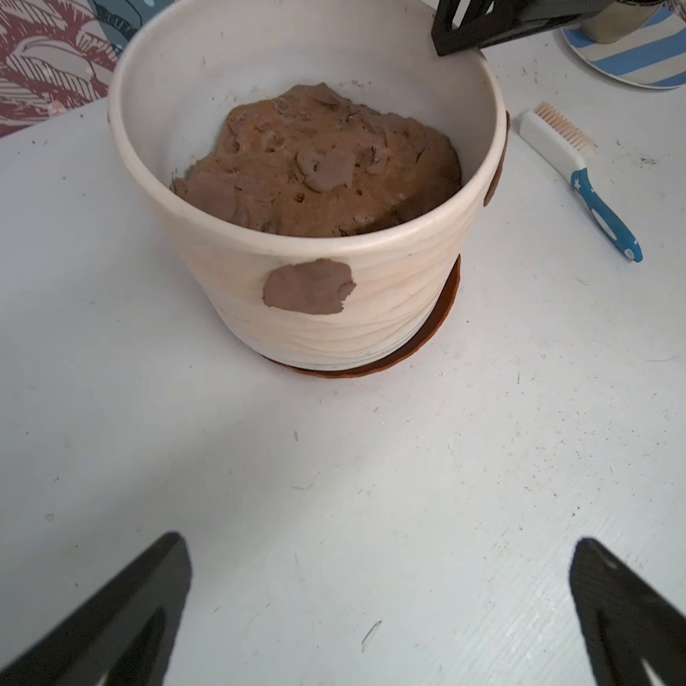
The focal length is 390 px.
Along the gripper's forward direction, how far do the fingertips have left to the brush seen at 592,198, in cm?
35.2 centimeters
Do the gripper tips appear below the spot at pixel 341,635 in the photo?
no
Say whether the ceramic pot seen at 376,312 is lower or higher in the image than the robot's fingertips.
higher
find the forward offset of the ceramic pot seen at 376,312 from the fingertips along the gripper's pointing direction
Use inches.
5.2 inches
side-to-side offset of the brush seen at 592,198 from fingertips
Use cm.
21.6 centimeters to the right
